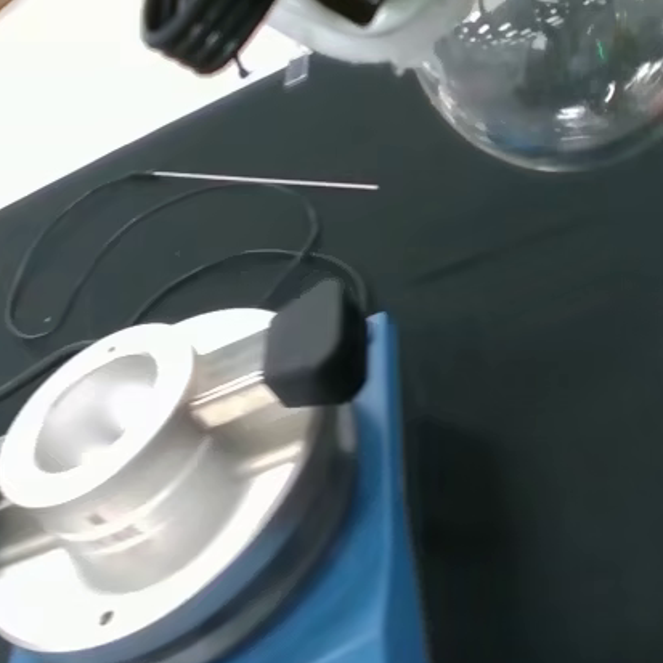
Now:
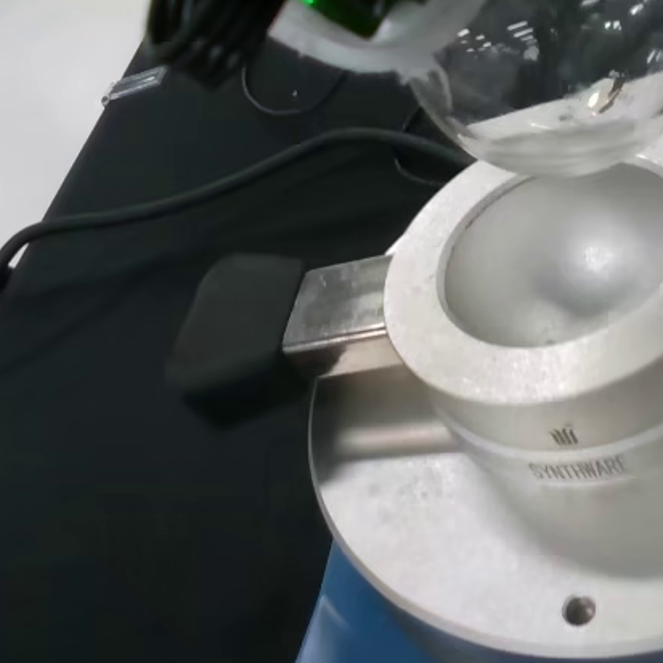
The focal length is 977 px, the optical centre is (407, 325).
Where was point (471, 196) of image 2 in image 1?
[60, 387]
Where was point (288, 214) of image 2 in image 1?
hidden
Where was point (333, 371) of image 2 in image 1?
out of view
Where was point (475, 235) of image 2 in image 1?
[61, 410]
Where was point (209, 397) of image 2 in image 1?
out of view
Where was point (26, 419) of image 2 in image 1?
out of view
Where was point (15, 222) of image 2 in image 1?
out of view
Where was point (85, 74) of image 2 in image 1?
out of view
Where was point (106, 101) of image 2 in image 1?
out of view
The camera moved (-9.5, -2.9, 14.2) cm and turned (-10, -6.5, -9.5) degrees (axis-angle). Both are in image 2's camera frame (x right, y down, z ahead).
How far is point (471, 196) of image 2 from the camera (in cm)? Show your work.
In image 1: (60, 387)
Lens distortion: small
Without the rotation = (60, 387) rotated by (10, 6.5, 9.5) degrees = (186, 169)
Disparity in x = 186 - 471 = -285 px
Pixels from centre = 186 - 407 = -221 px
Depth = (focal length × move right - pixels from centre × move ahead) / disparity = (977 × (-9.5) - (-221) × 14.2) / (-285) = (-9281.5 - (-3138.2)) / (-285) = -6143.3 / (-285) = 21.6 cm
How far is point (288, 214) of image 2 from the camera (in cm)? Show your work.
In image 1: hidden, so can't triangulate
Depth by eye ≈ 46.5 cm
